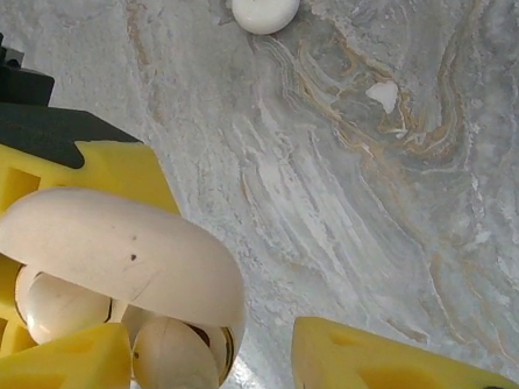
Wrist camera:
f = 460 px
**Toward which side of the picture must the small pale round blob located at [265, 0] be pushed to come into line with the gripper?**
left

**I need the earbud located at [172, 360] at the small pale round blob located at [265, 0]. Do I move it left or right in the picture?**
right

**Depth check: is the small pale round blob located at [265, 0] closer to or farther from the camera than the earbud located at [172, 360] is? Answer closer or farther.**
farther

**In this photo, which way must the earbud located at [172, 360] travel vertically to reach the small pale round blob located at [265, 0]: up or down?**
up

